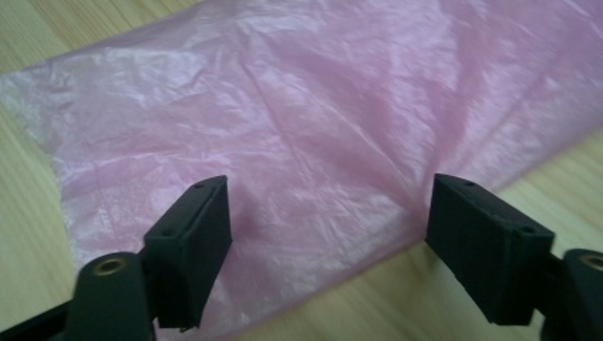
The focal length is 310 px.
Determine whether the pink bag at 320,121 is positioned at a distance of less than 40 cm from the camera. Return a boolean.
True
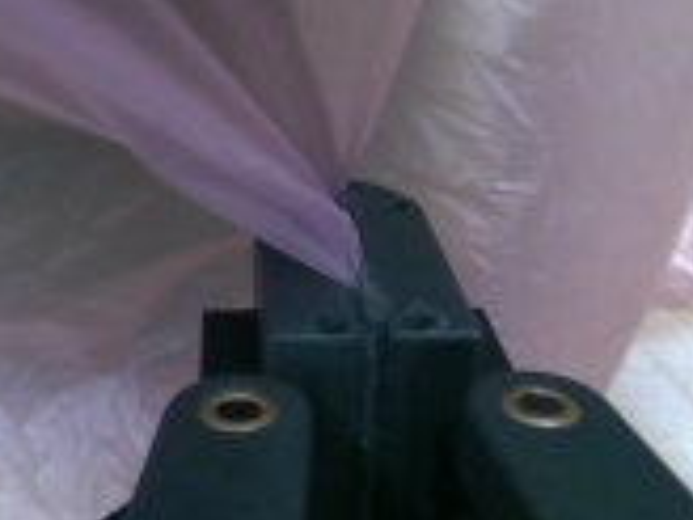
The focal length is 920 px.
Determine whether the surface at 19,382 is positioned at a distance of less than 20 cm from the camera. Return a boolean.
True
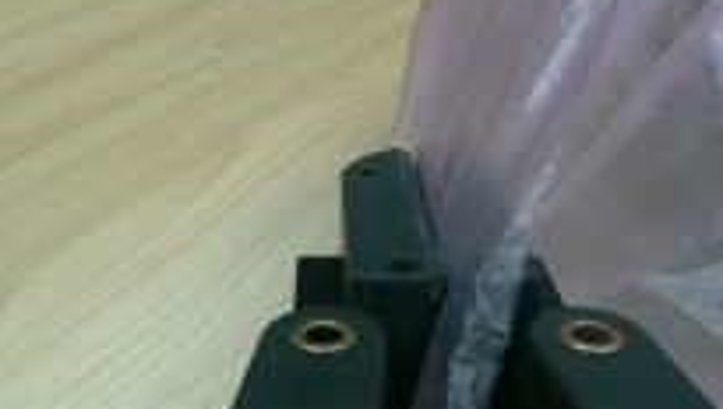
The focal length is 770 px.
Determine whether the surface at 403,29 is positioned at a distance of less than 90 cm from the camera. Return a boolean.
True
